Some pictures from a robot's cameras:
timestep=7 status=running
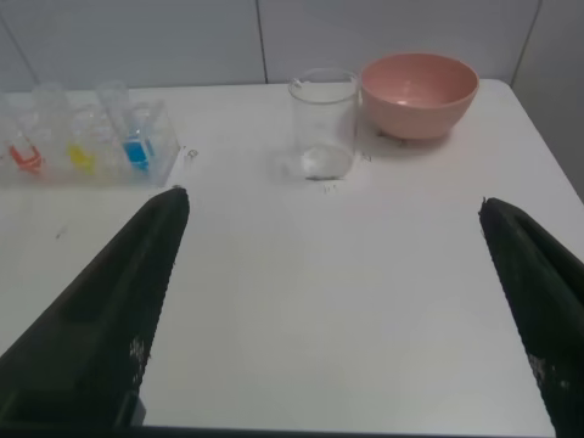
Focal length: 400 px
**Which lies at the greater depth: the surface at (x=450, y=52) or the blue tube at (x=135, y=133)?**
The surface at (x=450, y=52), by depth.

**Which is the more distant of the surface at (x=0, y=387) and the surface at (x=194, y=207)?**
The surface at (x=194, y=207), I'd say.

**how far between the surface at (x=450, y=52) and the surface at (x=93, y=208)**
About 55.5cm, straight-line.

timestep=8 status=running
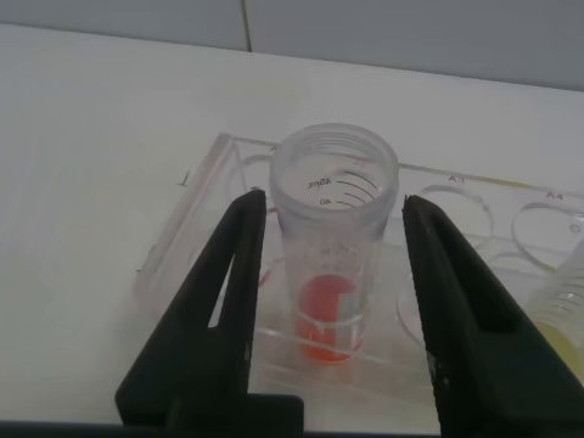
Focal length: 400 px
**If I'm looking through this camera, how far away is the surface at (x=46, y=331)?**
Estimated at 20.6cm.

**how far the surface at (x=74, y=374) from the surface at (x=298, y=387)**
It comes to 10.9cm.

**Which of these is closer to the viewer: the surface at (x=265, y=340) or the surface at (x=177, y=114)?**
The surface at (x=265, y=340) sits closer.

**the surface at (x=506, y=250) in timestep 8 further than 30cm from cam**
Nope.

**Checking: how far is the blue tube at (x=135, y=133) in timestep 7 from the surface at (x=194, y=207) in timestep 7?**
Around 10.7cm.

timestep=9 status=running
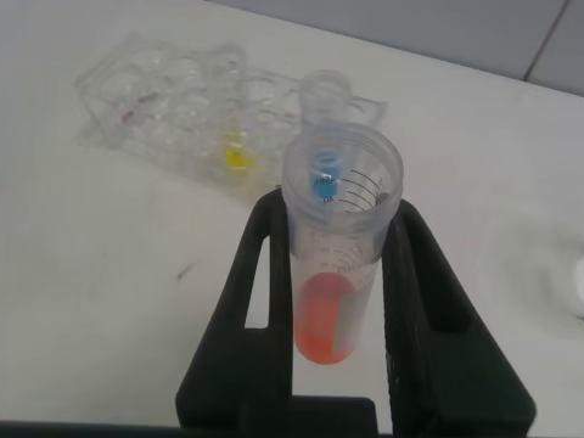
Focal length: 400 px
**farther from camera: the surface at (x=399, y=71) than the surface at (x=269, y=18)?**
Nope.

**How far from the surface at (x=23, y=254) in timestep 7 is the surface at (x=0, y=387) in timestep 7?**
Roughly 44.7cm.

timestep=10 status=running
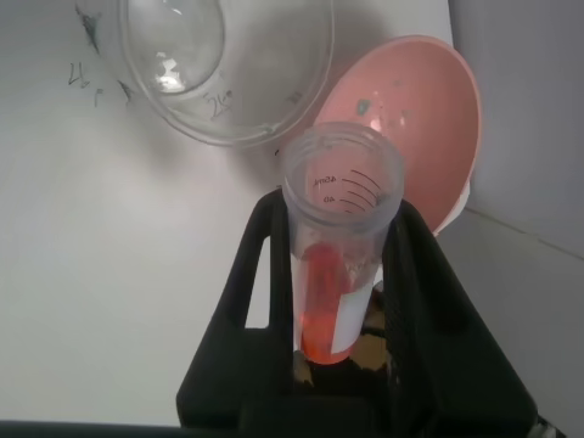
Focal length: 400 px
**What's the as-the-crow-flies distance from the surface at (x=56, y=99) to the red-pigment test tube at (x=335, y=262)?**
They're about 17.9cm apart.

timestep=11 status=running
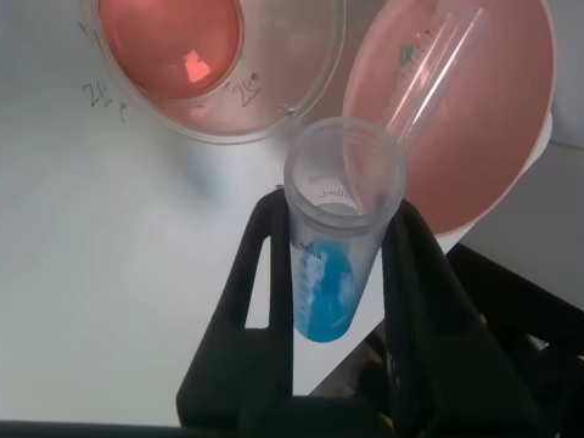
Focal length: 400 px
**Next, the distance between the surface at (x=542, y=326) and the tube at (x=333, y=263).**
The distance is about 77.4cm.

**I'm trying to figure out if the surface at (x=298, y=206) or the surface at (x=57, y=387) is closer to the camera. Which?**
Looks like the surface at (x=298, y=206).

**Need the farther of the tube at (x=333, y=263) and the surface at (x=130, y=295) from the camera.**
The surface at (x=130, y=295) is further away.

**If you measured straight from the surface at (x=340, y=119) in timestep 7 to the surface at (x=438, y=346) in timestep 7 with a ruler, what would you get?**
It comes to 25.4cm.

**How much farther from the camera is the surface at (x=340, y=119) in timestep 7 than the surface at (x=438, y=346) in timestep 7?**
Roughly 11.4cm farther from the camera.

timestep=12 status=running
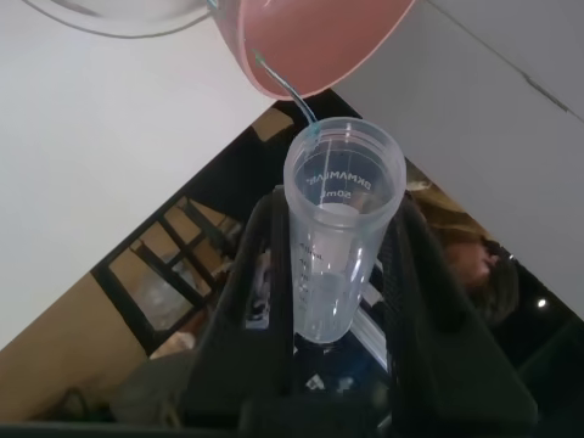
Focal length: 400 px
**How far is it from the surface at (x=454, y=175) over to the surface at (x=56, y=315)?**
About 103.6cm.

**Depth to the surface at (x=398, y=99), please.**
57.7cm or so.

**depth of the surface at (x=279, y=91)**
22.4cm.

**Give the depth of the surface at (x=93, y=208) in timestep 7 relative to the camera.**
Roughly 47.9cm from the viewpoint.

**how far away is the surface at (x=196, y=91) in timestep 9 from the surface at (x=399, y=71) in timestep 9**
Estimated: 21.7cm.

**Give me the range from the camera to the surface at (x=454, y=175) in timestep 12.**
It's roughly 59.2cm from the lens.

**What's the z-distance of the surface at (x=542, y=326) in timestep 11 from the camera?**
Its depth is about 71.7cm.

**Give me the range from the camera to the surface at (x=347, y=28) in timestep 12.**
It's 26.0cm away.

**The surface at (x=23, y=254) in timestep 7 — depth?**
It's 43.6cm away.

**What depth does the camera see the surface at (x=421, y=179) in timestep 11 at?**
27.5cm, roughly.

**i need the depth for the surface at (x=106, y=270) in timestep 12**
About 91.0cm from the camera.

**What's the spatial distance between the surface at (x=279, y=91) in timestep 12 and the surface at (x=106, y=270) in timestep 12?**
That's roughly 82.5cm.

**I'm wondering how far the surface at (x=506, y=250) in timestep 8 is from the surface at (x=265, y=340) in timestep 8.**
Close to 13.8cm.

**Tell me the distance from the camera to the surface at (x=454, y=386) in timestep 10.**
It's about 6.7cm away.

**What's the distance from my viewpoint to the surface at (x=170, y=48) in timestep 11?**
Depth: 20.7cm.

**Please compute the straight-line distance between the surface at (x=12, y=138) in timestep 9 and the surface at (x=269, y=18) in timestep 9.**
Around 31.8cm.

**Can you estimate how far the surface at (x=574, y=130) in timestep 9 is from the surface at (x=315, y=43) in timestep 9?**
Just about 28.7cm.

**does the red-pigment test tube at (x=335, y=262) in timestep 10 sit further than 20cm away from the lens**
Nope.

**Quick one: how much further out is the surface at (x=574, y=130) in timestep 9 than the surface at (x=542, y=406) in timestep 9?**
12.8cm.

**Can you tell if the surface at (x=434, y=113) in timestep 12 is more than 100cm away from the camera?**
Nope.

